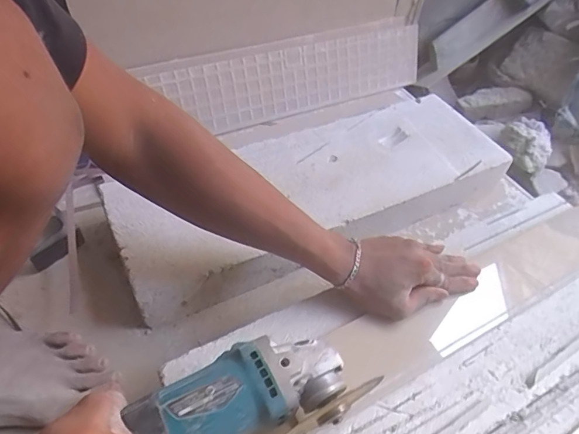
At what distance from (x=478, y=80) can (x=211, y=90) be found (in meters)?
0.610

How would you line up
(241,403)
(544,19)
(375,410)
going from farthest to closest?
(544,19)
(375,410)
(241,403)

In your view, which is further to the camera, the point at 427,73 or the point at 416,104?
the point at 427,73

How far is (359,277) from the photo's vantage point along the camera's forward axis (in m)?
0.463

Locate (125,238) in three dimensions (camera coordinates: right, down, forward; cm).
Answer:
(-19.6, 2.6, 52.6)

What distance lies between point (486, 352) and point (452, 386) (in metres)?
0.058

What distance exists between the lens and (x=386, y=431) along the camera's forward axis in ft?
1.333

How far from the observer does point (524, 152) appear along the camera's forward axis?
827 millimetres

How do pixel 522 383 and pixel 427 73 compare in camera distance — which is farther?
pixel 427 73

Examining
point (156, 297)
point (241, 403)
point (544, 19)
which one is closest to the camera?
point (241, 403)

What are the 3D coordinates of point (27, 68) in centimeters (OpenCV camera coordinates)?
(-10.6, -6.0, 17.7)

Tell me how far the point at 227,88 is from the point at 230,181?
0.397 meters

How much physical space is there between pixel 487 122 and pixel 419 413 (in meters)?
0.702

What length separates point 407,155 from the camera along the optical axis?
2.143ft

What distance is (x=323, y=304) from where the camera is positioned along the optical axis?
1.606 ft

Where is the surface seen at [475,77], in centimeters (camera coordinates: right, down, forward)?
(41.3, -31.0, 97.8)

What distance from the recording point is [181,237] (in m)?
0.535

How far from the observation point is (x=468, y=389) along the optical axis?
1.434ft

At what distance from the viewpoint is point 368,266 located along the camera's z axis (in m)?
0.466

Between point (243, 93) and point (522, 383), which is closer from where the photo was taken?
point (522, 383)

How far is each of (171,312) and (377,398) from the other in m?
0.253

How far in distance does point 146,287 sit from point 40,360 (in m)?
0.129

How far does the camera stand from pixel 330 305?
1.598ft
